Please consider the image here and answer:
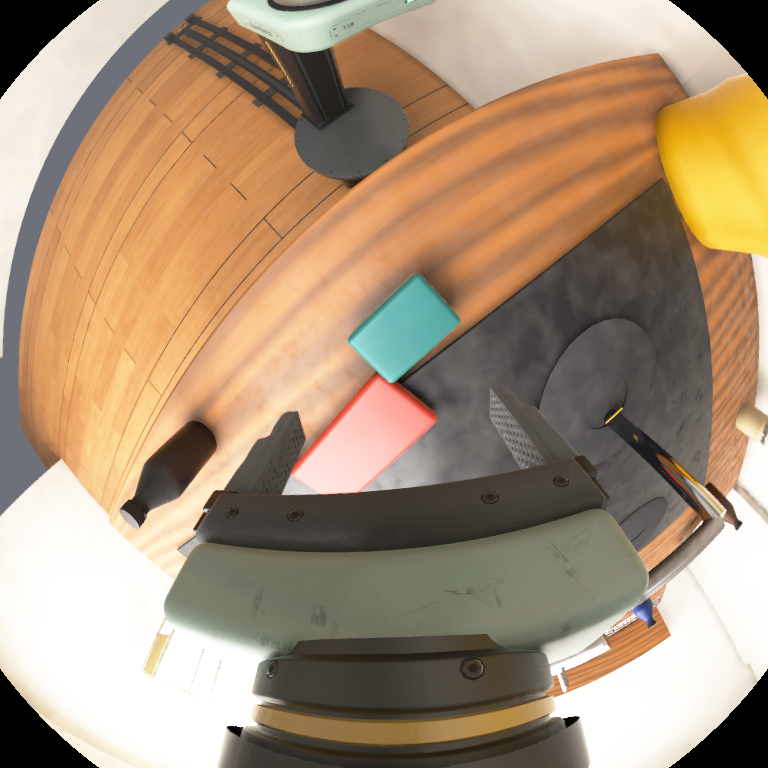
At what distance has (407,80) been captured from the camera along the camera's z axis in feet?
2.59

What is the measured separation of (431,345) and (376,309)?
6.8 cm

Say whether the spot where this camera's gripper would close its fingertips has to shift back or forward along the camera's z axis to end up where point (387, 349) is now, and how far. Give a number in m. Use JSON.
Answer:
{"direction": "forward", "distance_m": 0.134}

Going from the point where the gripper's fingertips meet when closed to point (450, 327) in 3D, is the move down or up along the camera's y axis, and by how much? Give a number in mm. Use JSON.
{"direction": "up", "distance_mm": 76}

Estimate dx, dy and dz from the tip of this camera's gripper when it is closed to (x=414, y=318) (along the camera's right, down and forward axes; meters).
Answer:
(0.024, -0.083, 0.121)

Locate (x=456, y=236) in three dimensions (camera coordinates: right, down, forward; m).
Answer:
(0.084, -0.171, 0.298)

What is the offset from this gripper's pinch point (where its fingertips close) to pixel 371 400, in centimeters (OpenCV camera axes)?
(-2.1, 0.2, 18.0)

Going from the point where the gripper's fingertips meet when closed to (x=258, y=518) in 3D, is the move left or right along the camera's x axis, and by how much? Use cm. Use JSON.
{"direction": "left", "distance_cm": 4.0}

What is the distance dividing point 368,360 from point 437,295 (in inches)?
3.86

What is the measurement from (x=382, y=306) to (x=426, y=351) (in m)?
0.07

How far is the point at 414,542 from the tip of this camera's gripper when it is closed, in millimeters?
108

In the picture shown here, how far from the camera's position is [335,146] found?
759mm

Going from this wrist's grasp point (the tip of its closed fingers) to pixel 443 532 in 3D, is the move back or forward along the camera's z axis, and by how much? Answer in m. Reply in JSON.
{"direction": "back", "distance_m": 0.105}

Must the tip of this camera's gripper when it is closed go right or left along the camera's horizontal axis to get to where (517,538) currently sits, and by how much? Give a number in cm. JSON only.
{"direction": "right", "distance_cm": 2.2}

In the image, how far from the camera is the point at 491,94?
2.224 ft

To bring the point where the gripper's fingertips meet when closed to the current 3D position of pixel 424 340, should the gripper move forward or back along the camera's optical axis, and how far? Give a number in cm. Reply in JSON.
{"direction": "forward", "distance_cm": 12.9}

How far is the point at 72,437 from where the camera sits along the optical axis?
1.62 m

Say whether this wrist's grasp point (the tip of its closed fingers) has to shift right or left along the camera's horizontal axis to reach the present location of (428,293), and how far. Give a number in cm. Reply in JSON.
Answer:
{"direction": "right", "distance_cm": 3.8}

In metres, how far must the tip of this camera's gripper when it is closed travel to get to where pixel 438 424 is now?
0.23

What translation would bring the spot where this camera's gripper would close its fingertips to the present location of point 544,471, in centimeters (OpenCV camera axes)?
(3.8, 0.7, -9.4)
